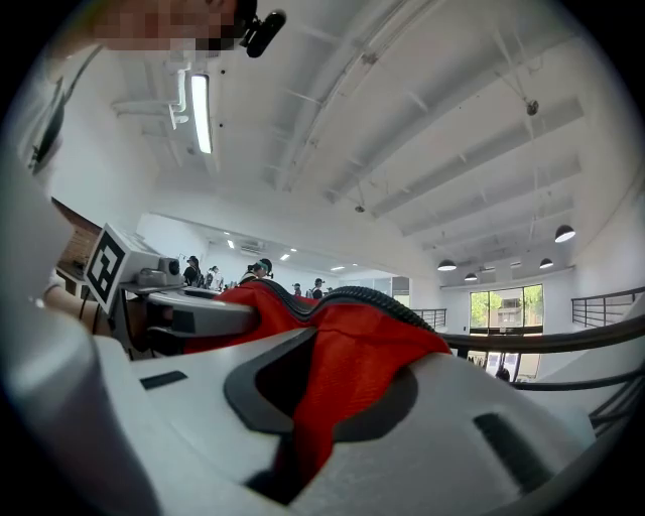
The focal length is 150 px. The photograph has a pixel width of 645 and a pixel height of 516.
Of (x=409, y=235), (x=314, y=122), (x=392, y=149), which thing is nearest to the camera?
(x=314, y=122)

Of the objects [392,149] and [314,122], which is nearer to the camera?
[314,122]

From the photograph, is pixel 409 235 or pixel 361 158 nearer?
pixel 361 158

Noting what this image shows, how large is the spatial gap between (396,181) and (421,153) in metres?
0.912

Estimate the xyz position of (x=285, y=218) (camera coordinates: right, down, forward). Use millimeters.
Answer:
(-868, -823, 3403)

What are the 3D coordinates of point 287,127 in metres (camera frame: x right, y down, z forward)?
(-0.576, -2.051, 2.014)

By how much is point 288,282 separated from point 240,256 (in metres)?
2.455

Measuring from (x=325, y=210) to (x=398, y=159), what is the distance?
2.089 metres

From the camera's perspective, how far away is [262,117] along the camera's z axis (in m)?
1.804

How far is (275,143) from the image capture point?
2.304 meters

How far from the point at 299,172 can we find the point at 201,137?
181.6 centimetres

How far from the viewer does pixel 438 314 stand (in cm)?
597.1

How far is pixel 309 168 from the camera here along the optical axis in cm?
305.4

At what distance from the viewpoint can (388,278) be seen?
6295 millimetres

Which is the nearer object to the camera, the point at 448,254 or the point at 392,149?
the point at 392,149

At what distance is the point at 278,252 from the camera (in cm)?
622.3

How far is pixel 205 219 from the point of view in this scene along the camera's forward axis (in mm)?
2638

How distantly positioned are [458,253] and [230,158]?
321.96 inches

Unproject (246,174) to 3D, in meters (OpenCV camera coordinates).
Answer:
(-1.764, -1.813, 3.043)

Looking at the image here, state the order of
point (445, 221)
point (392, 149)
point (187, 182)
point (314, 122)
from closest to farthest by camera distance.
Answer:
1. point (314, 122)
2. point (392, 149)
3. point (187, 182)
4. point (445, 221)

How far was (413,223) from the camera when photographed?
462.3 cm

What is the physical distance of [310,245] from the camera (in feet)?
11.871

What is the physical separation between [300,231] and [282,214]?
1.902 ft
